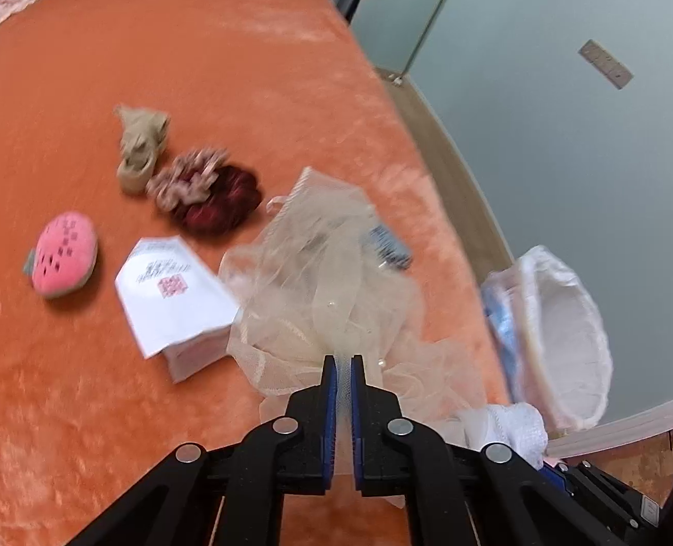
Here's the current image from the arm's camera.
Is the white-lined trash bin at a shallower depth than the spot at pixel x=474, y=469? no
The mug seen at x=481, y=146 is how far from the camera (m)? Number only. no mug visible
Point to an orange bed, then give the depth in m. x=188, y=76, 0.352 m
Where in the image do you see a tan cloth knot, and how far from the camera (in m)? x=139, y=153, 0.220 m
